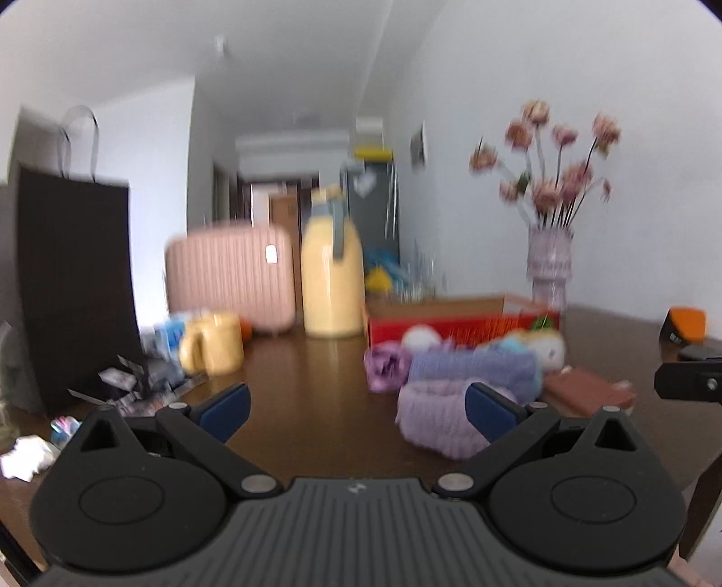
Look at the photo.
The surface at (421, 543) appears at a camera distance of 4 centimeters.
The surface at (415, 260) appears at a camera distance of 292 centimeters.
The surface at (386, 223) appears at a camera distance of 338 centimeters.
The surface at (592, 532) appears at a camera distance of 4 centimeters.
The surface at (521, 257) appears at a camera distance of 132 centimeters.
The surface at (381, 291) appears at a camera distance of 301 centimeters.
